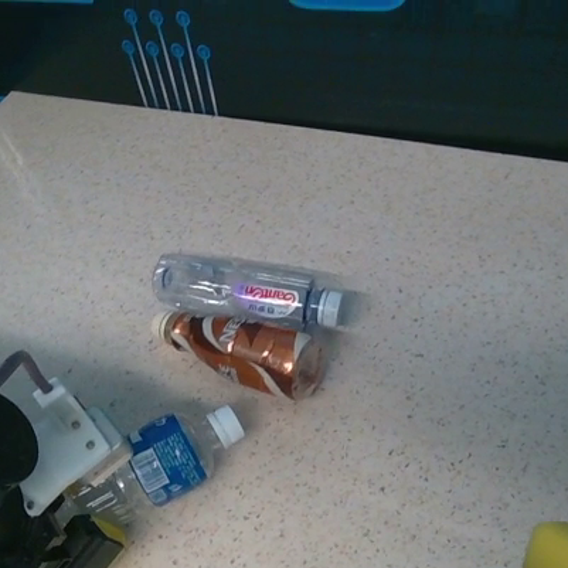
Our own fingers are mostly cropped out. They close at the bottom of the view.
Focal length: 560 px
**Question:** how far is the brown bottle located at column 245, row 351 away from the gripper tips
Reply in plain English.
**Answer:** Looks like 364 millimeters.

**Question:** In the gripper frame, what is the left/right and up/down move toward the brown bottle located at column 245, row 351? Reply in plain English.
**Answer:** Move the gripper 2 millimeters right and 134 millimeters down.

